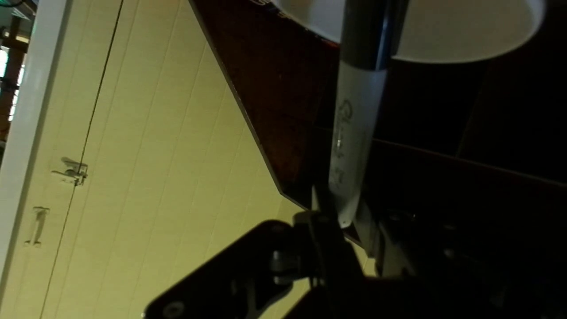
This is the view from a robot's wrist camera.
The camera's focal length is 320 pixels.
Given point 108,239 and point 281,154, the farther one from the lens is point 108,239.
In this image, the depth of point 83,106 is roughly 704 mm.
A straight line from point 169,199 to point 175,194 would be 19 mm long.
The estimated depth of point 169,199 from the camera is 837 mm.
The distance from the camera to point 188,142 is 827 mm.
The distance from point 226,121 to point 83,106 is 323 mm.
